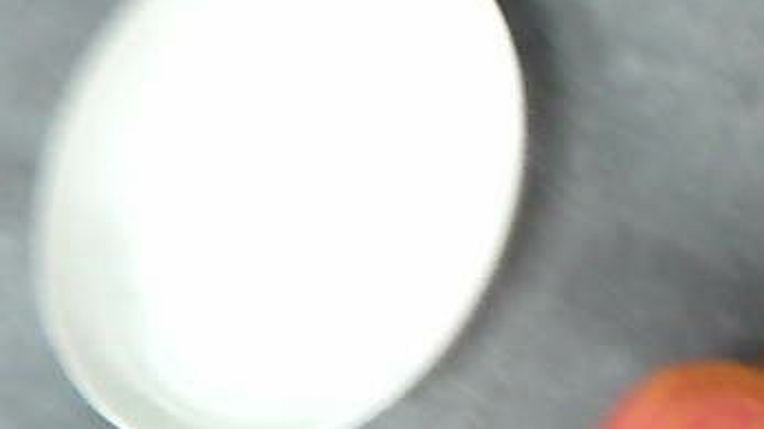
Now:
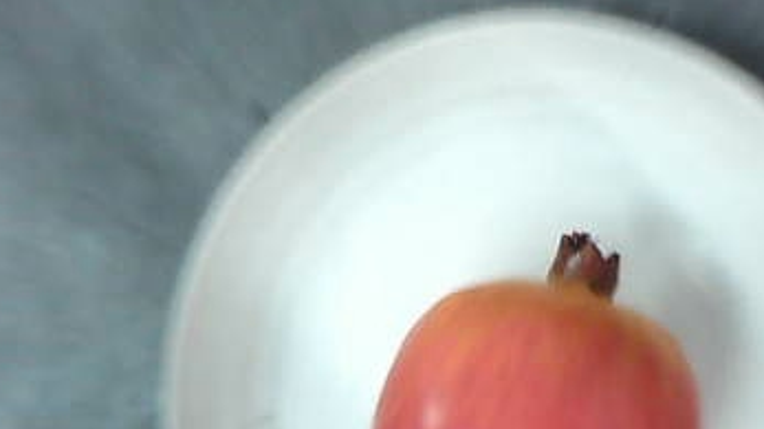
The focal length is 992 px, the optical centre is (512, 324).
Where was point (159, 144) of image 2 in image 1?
[31, 150]
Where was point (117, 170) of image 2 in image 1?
[7, 181]
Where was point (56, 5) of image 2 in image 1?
out of view
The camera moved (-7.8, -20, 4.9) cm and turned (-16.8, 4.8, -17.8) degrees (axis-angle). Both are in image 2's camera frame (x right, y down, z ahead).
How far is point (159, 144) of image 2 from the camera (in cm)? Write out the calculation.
Same point in image 1: (31, 150)
Lens distortion: small
Corrected for the turn = (31, 150) rotated by (16.8, -4.8, 17.8) degrees = (-6, -376)
Disparity in y = -376 - 144 = -520 px
Pixels from centre = -376 - 324 = -700 px
Depth = (focal length · move down - pixels from centre · move ahead) / disparity = (992 · (-20) - (-700) · 4.9) / (-520) = (-19840 - (-3430)) / (-520) = -16410 / (-520) = 31.6 cm
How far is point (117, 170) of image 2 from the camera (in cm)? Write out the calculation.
Same point in image 1: (7, 181)
Lens distortion: small
Corrected for the turn = (7, 181) rotated by (16.8, -4.8, 17.8) degrees = (-41, -346)
Disparity in y = -346 - 170 = -516 px
Pixels from centre = -346 - 324 = -670 px
Depth = (focal length · move down - pixels from centre · move ahead) / disparity = (992 · (-20) - (-670) · 4.9) / (-516) = (-19840 - (-3283)) / (-516) = -16557 / (-516) = 32.1 cm
